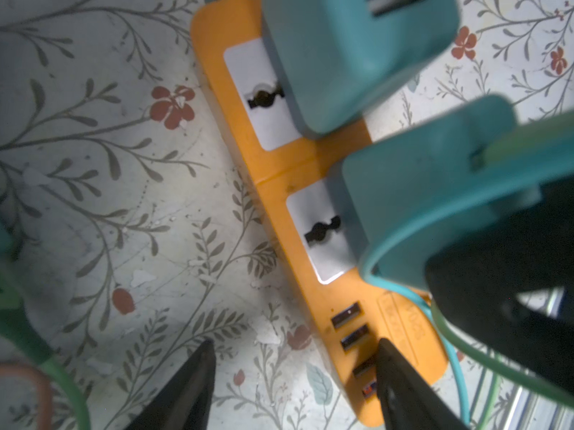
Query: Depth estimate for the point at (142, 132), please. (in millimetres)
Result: 102 millimetres.
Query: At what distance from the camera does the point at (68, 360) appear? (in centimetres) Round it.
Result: 10 centimetres.
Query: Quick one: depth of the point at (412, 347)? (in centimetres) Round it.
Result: 10 centimetres.
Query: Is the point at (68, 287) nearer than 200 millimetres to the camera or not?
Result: Yes.
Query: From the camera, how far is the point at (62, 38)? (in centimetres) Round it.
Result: 9 centimetres.
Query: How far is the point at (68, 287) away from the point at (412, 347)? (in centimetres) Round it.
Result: 14 centimetres.
